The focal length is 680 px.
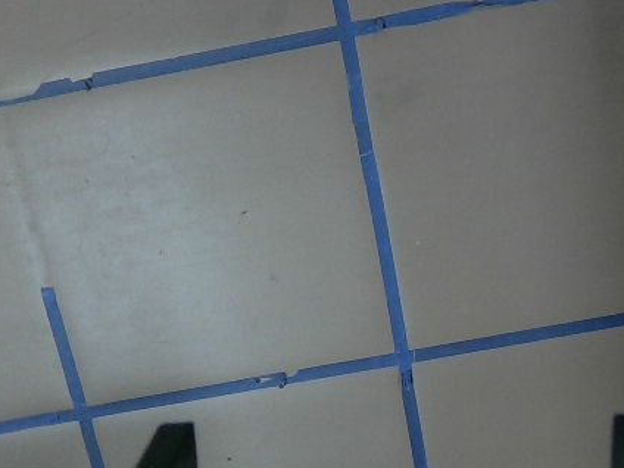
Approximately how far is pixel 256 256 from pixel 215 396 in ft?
0.382

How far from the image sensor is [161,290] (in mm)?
511

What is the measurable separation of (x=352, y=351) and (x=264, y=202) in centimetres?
13.1

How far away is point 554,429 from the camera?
529 millimetres

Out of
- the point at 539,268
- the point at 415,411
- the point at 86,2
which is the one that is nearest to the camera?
the point at 86,2

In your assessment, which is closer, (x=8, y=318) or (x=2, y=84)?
(x=2, y=84)

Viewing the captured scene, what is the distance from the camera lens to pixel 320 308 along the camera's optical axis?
1.673 ft

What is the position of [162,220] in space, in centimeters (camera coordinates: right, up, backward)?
(-10.7, 1.0, -49.7)

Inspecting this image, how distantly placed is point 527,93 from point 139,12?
0.269 meters

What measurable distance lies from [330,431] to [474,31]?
0.317 metres

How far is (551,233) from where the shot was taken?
1.595 feet

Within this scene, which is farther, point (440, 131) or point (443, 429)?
point (443, 429)

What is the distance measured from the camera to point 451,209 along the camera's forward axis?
48.5 centimetres

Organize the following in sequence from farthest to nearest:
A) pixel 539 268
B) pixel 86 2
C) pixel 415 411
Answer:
pixel 415 411 > pixel 539 268 > pixel 86 2

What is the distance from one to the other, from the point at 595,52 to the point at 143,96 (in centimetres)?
31.1

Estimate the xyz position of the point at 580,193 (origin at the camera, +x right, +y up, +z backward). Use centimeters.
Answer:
(19.1, 2.9, -47.7)

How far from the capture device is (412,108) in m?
0.466

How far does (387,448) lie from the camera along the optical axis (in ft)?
1.770

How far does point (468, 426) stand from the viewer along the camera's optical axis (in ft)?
1.743

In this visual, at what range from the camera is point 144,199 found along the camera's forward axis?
0.493 m

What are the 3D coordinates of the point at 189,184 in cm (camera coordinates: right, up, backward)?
(-8.7, 3.5, -48.9)

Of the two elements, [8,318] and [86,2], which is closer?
[86,2]

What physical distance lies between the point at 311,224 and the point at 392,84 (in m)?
0.115
